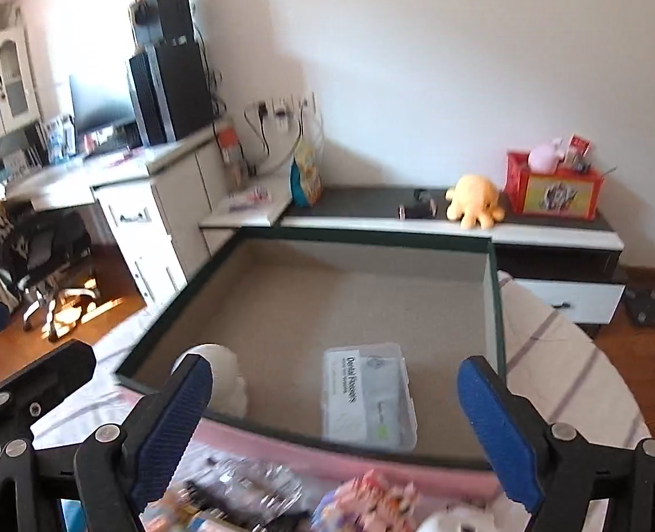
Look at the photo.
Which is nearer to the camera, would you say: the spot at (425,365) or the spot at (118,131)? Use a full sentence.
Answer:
The nearer to the camera, of the spot at (425,365) and the spot at (118,131), is the spot at (425,365).
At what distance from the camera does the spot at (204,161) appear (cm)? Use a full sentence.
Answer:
In camera coordinates, the spot at (204,161) has a depth of 123.7 centimetres.
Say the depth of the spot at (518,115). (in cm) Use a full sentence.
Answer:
The range from the camera to the spot at (518,115) is 108.6 centimetres.
